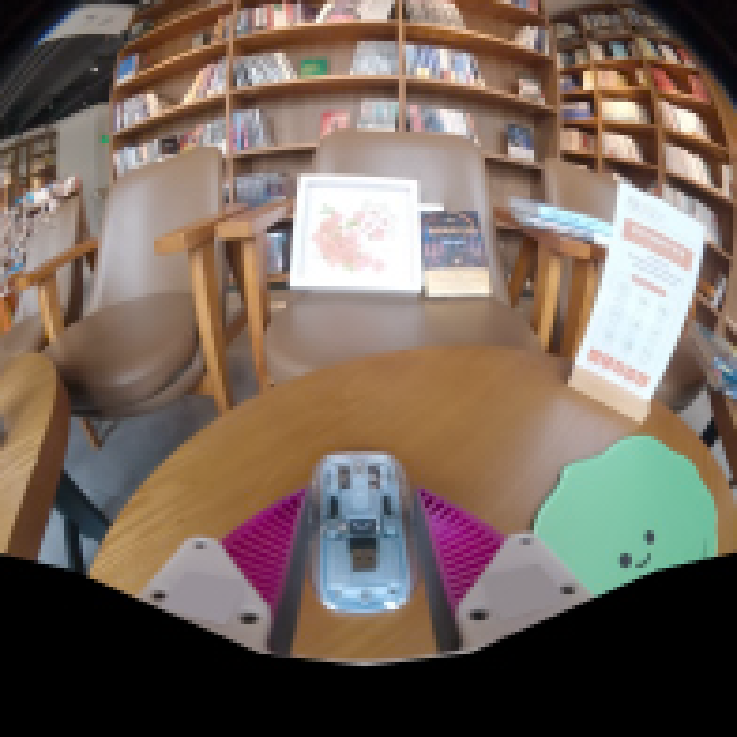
[request] Give the depth of point x=344, y=449 relative to the camera. Reply in plain English.
[reply] In camera coordinates, point x=344, y=449 has a depth of 24.4 centimetres.
[request] Work out how far point x=178, y=137 is from the camera's viewpoint. Reply in plain English.
[reply] Seen from the camera, point x=178, y=137 lies at a depth of 132.8 centimetres.
[request] I wonder if point x=212, y=599 is further away from the camera than point x=141, y=419. Reply YES or NO.
[reply] NO
[request] Can you tell how much farther the camera is from point x=317, y=92 than from point x=441, y=216? Reply in plain English.
[reply] Behind point x=441, y=216, at a greater camera distance, sits point x=317, y=92, by 61.0 centimetres.
[request] distance from camera to point x=118, y=216? Reply in plain English.
[reply] Along the camera's viewing axis, point x=118, y=216 is 70.0 centimetres out.
